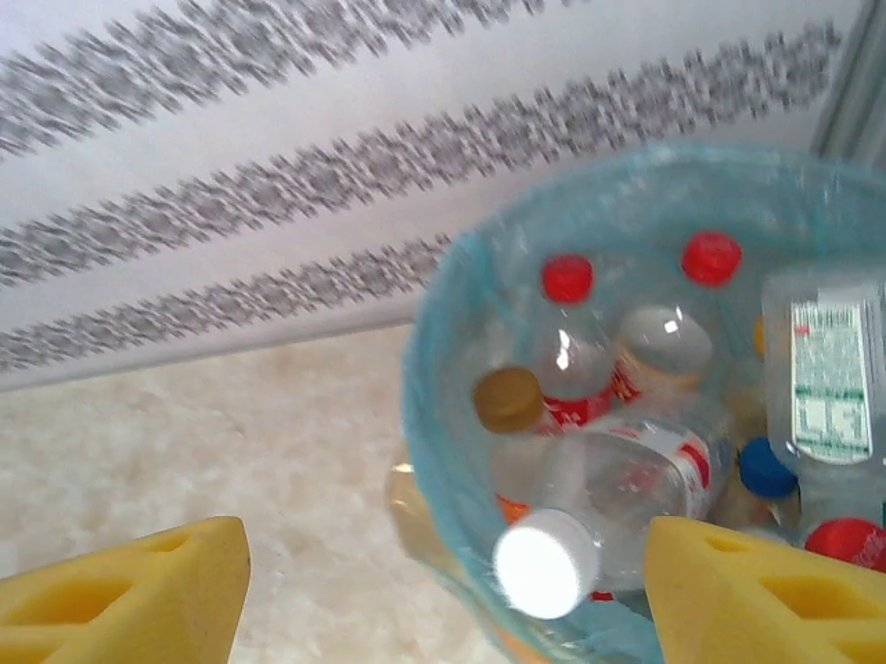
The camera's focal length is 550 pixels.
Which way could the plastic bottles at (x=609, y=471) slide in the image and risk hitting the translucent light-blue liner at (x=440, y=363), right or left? left
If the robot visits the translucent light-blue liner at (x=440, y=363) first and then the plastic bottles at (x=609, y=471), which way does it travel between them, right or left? right
